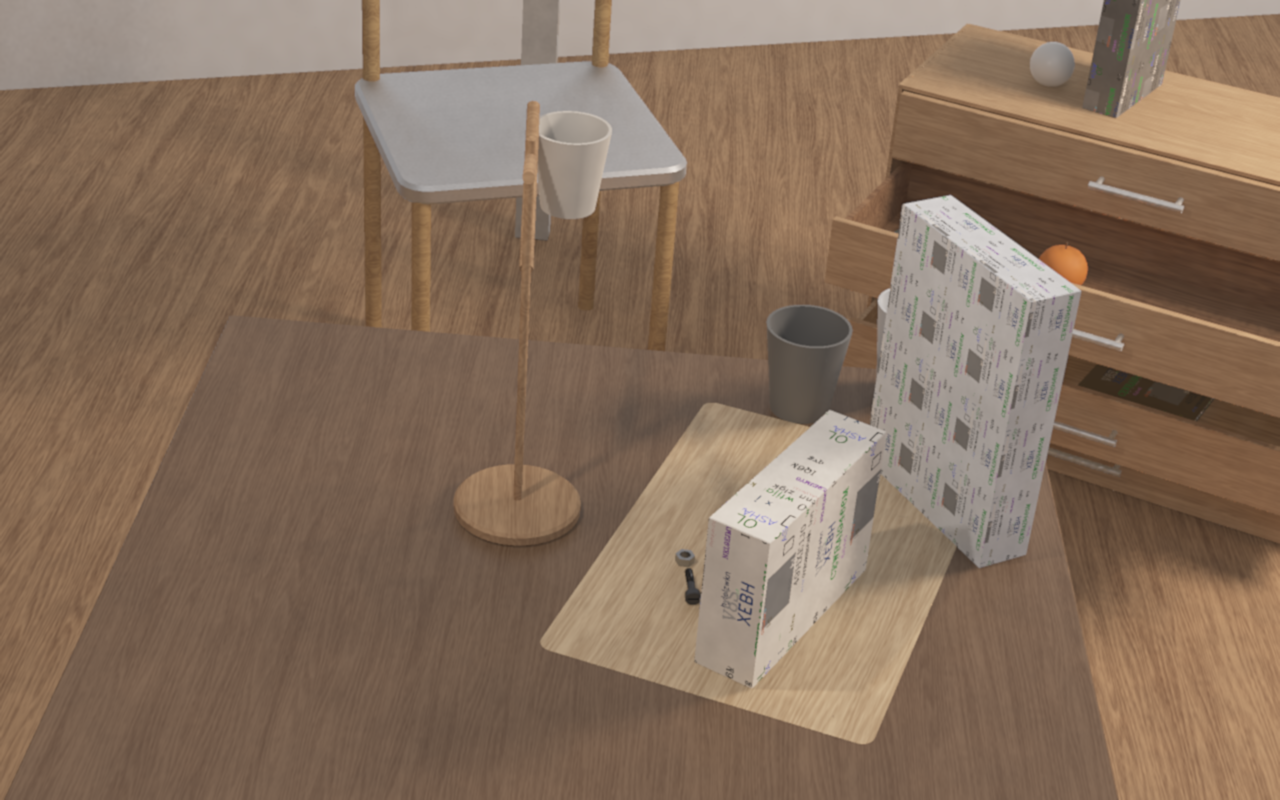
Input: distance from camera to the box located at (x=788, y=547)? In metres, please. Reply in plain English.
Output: It's roughly 1.65 metres from the lens.
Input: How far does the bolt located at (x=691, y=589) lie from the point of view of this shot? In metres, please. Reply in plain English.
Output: 1.78 metres from the camera.
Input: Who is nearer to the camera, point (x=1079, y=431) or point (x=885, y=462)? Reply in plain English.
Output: That's point (x=885, y=462).
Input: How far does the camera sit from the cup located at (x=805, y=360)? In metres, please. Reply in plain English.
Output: Its depth is about 2.01 metres.
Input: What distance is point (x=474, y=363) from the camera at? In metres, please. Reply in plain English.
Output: Approximately 2.12 metres.
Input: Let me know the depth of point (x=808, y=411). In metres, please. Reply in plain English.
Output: Somewhere near 2.05 metres.
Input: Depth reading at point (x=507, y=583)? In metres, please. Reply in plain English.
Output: Estimated at 1.80 metres.
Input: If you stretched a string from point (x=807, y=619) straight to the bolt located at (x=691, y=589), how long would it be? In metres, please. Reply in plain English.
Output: Estimated: 0.11 metres.
